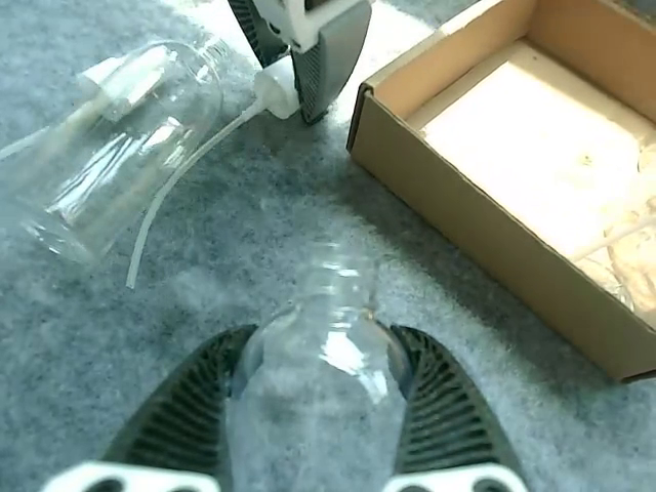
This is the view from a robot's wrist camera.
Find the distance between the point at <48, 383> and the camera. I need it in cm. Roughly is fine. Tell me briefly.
In camera coordinates, the point at <48, 383> has a depth of 15 cm.

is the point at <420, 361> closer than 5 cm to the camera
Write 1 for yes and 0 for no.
0

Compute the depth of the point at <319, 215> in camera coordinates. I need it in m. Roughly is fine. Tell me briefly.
The point at <319, 215> sits 0.20 m from the camera.

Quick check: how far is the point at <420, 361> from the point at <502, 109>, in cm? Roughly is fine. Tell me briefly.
Going straight from the point at <420, 361> to the point at <502, 109> covers 18 cm.

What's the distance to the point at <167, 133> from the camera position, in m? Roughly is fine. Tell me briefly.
From the lens, the point at <167, 133> is about 0.21 m away.

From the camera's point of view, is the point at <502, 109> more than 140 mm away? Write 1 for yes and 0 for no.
1

